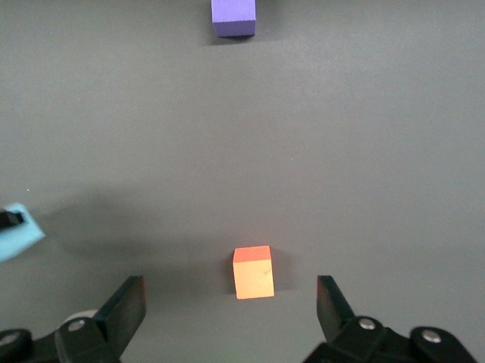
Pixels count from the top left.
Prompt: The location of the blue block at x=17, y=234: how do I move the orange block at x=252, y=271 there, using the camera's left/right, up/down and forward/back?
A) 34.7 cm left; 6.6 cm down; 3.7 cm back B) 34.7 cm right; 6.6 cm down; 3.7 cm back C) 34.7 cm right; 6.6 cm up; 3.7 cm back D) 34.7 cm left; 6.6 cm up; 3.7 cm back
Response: D

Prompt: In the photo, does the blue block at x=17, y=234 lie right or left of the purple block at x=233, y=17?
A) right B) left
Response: B

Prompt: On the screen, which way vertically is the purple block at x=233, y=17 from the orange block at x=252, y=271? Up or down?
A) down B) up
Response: B

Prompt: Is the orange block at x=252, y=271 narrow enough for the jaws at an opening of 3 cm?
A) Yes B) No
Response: B

